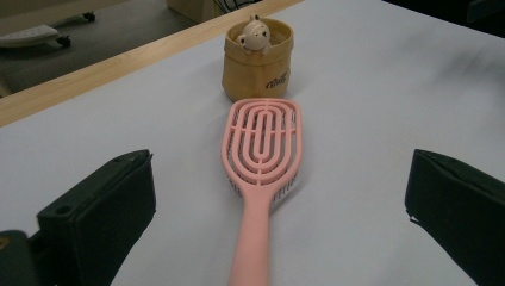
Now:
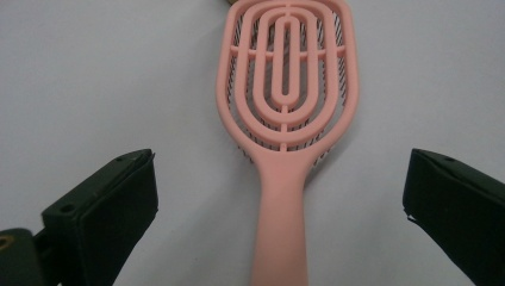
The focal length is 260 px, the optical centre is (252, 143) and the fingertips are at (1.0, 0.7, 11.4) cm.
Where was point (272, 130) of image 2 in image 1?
[252, 173]
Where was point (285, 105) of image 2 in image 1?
[260, 159]
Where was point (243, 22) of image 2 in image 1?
[239, 112]
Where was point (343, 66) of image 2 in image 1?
[295, 139]
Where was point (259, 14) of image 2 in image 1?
[249, 109]
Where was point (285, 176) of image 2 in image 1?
[258, 199]
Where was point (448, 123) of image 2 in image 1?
[368, 176]
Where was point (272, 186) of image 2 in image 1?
[251, 206]
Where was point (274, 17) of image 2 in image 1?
[258, 111]
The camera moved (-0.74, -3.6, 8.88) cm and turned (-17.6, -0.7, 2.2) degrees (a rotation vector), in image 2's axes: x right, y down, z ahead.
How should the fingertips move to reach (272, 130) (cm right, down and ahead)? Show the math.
In image 1: (252, 173)
Lens distortion: small
Corrected for the turn = (252, 173) rotated by (17.6, 0.7, -2.2) degrees = (255, 92)
Disparity in y = 92 − 130 = -38 px
Pixels from centre = 92 − 143 = -51 px
Depth = (focal length × move down − pixels from centre × move ahead) / disparity = (260 × (-3.6) − (-51) × 8.88) / (-38) = (-936 − (-452.88)) / (-38) = -483.12 / (-38) = 12.7 cm
Right of the camera = (x − centre x) × depth / focal length = (272 − 252) × 12.7 / 260 = 1.0 cm
Down from the camera = (y − centre y) × depth / focal length = (130 − 143) × 12.7 / 260 = -0.6 cm
Offset = (right, down, depth) − fingertips = (1.0, -0.6, 12.7) − (1.0, 0.7, 11.4) = (0.0, -1.3, 1.3) cm
Would the fingertips close on that exact spot? no
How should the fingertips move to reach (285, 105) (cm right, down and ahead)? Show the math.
In image 1: (260, 159)
Lens distortion: small
Corrected for the turn = (260, 159) rotated by (17.6, 0.7, -2.2) degrees = (263, 77)
Disparity in y = 77 − 105 = -28 px
Pixels from centre = 77 − 143 = -66 px
Depth = (focal length × move down − pixels from centre × move ahead) / disparity = (260 × (-3.6) − (-66) × 8.88) / (-28) = (-936 − (-586.08)) / (-28) = -349.92 / (-28) = 12.5 cm
Right of the camera = (x − centre x) × depth / focal length = (285 − 252) × 12.5 / 260 = 1.6 cm
Down from the camera = (y − centre y) × depth / focal length = (105 − 143) × 12.5 / 260 = -1.8 cm
Offset = (right, down, depth) − fingertips = (1.6, -1.8, 12.5) − (1.0, 0.7, 11.4) = (0.6, -2.5, 1.1) cm
Would the fingertips close on that exact spot? no
